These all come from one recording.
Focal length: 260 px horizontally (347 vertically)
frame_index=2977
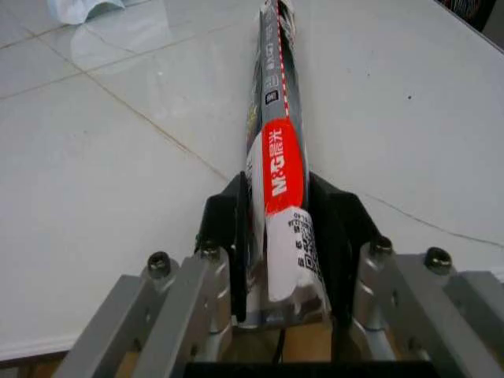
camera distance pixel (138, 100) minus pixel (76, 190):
1.9 inches.
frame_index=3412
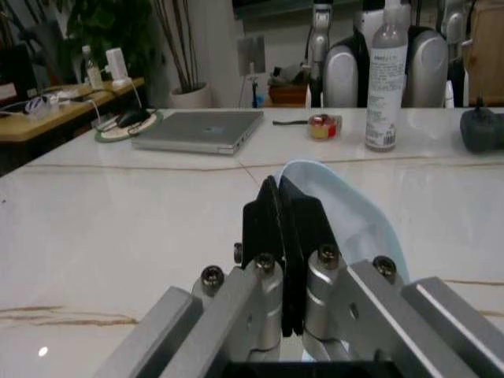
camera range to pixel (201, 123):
27.5 inches.
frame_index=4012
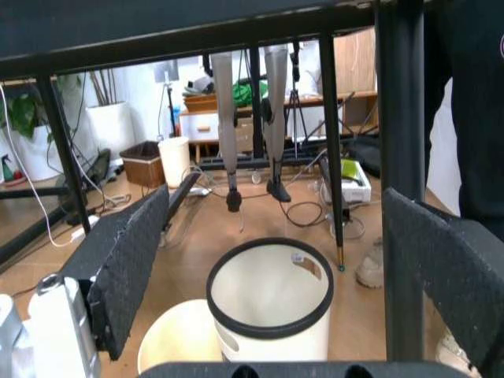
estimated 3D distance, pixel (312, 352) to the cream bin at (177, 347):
17.4 inches.
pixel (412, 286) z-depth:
12.9 inches.
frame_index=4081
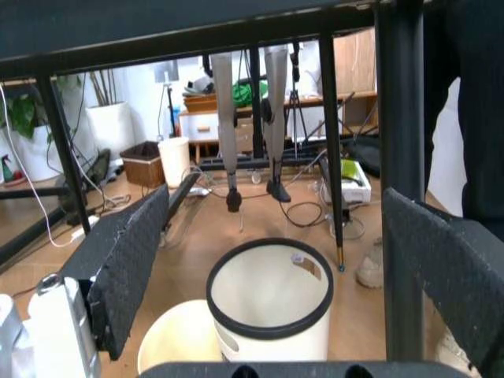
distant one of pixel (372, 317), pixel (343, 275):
Pixel (343, 275).
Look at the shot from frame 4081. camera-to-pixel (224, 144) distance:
48.1 inches.
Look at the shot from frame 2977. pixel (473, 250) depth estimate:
4.5 inches.
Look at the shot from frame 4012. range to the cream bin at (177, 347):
27.7 inches.
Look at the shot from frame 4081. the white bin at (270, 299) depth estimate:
23.2 inches.
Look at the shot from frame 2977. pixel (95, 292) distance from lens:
4.8 inches.
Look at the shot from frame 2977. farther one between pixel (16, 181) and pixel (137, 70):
Pixel (137, 70).
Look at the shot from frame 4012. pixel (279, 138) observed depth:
51.0 inches.
